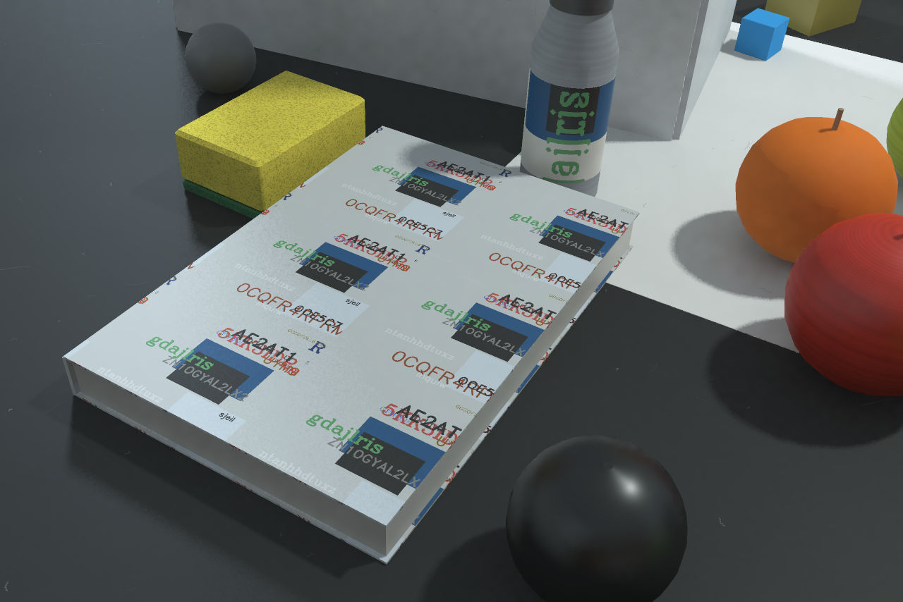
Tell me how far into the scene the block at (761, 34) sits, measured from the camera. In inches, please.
24.9 in
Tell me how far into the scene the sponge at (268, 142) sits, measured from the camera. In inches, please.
18.3 in
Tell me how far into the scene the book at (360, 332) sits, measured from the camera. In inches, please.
15.0 in
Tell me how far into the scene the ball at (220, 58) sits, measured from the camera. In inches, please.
21.6 in
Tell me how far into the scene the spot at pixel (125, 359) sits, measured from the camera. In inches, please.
14.3 in
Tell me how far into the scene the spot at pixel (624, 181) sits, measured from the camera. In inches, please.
20.3 in
